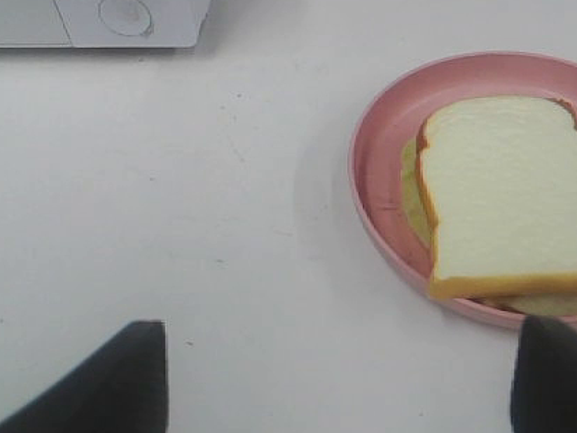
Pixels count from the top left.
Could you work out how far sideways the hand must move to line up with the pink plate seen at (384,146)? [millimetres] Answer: It's 36 millimetres to the right.
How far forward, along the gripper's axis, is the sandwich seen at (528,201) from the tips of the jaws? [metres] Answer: 0.247 metres from the fingertips.
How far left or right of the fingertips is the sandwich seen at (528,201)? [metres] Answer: It's 0.106 metres to the right.
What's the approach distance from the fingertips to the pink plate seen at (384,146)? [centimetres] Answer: 33.4 centimetres ahead.
